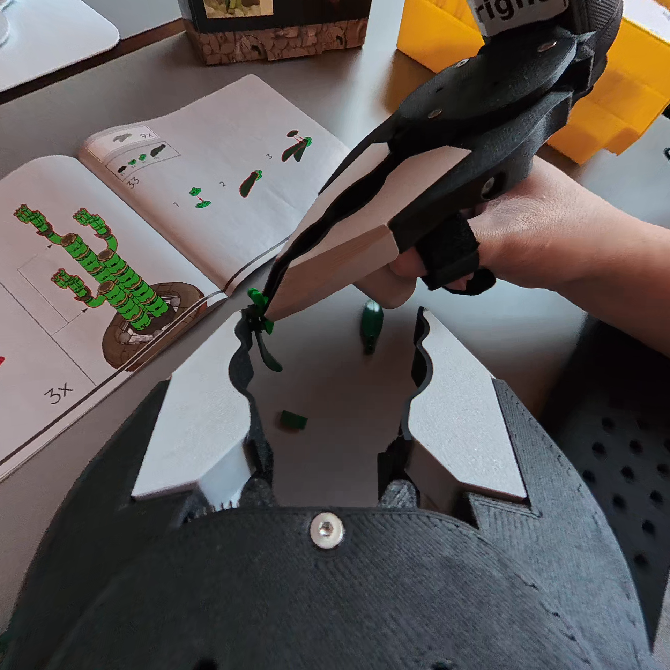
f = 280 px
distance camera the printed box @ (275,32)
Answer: 28.7 centimetres
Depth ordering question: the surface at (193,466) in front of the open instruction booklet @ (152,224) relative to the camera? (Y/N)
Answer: Y
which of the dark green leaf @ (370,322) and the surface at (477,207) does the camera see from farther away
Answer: The dark green leaf @ (370,322)
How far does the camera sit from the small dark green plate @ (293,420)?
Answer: 18.4 centimetres
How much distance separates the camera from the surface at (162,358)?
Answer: 18.9 centimetres
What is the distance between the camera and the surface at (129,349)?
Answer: 18.5 centimetres
